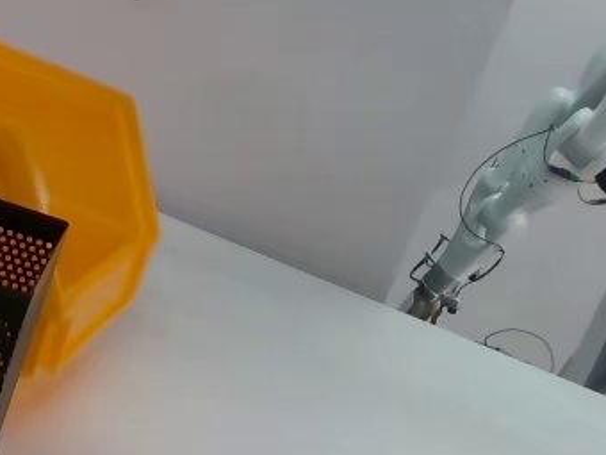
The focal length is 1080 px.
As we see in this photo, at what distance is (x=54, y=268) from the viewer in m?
0.342

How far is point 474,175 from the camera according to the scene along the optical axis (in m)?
2.231

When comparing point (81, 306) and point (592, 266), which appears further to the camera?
point (592, 266)

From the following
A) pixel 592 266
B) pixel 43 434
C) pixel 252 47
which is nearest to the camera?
pixel 43 434

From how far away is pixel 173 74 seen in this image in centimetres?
79.5

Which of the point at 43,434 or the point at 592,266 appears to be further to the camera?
the point at 592,266

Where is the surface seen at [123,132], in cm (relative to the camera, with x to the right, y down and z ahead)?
(-8.5, -4.5, 51.6)

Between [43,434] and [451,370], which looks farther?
[451,370]

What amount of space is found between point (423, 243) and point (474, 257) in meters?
0.371

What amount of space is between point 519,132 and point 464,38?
58.75 inches

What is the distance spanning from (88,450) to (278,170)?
395mm

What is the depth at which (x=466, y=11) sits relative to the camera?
76.2cm

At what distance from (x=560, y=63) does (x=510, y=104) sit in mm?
122

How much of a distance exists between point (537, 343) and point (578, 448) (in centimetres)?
168.5

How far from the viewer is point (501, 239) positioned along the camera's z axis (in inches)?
75.59

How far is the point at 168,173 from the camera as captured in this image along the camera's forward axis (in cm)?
81.2

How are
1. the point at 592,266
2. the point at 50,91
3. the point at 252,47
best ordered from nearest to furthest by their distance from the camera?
the point at 50,91, the point at 252,47, the point at 592,266

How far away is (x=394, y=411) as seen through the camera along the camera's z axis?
1.938 ft

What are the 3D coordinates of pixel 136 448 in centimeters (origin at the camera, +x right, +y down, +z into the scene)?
(-7.0, 9.3, 44.9)

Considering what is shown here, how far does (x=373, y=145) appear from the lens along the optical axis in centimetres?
78.9

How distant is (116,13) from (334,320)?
11.08 inches

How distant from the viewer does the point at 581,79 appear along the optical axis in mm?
2058

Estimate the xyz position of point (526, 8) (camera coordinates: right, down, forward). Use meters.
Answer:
(0.436, -0.428, 2.170)
